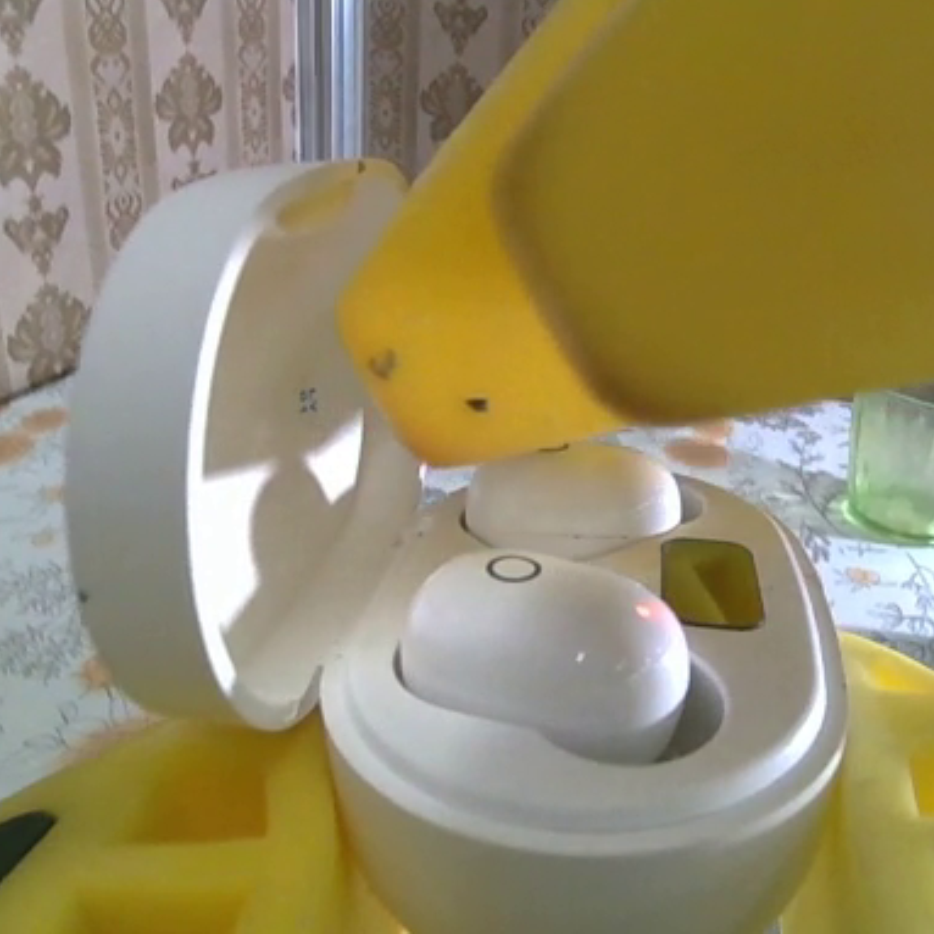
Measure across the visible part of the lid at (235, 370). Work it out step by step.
True size ≈ 3.6 cm
Opposite edges: (224, 174), (257, 726)
Apparent size = √((257 - 224)² + (726 - 174)²) = 553 px
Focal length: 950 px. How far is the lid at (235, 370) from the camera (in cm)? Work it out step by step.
Distance = focal length × true size / apparent size = 950 × 3.6 / 553 = 6.2 cm
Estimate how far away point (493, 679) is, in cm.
6.2
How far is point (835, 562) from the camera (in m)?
0.504
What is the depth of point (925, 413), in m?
0.492
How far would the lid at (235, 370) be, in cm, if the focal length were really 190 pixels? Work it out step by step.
Distance = focal length × true size / apparent size = 190 × 3.6 / 553 = 1.2 cm
